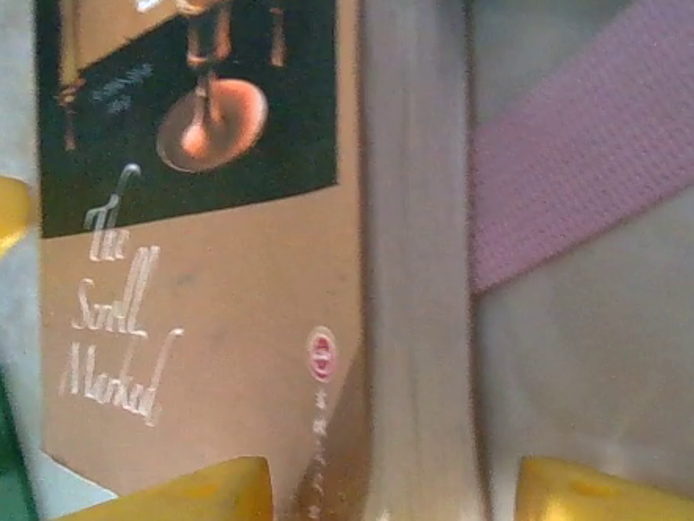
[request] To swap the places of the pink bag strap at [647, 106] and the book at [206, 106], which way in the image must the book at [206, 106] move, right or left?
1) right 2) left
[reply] 1)
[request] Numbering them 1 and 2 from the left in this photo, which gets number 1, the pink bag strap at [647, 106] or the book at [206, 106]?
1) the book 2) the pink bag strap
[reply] 1)
